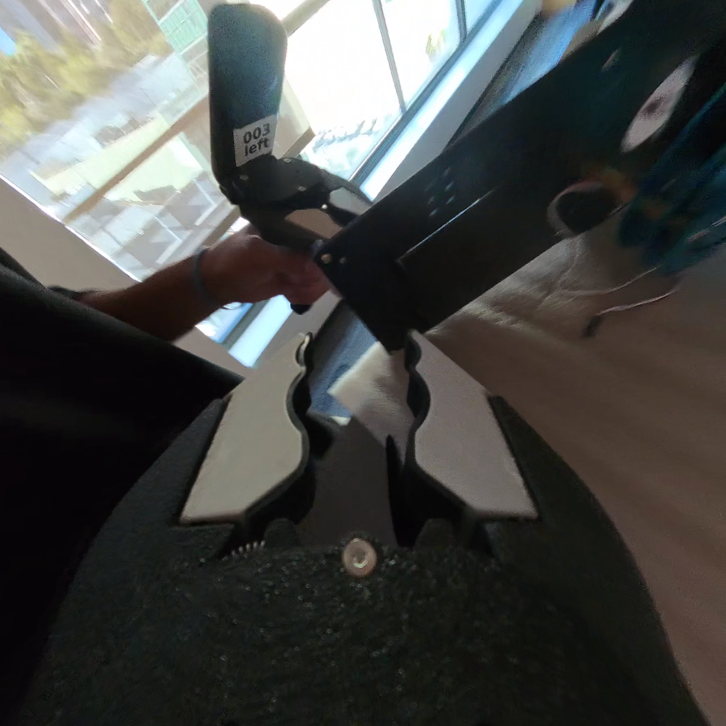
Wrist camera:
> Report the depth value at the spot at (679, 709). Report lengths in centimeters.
4.0
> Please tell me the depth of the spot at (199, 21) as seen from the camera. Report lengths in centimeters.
120.2
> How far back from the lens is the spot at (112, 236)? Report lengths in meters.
1.228
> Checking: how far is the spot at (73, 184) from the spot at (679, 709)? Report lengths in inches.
66.4
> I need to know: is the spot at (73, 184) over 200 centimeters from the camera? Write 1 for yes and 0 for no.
0
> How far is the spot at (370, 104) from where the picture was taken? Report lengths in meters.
2.186
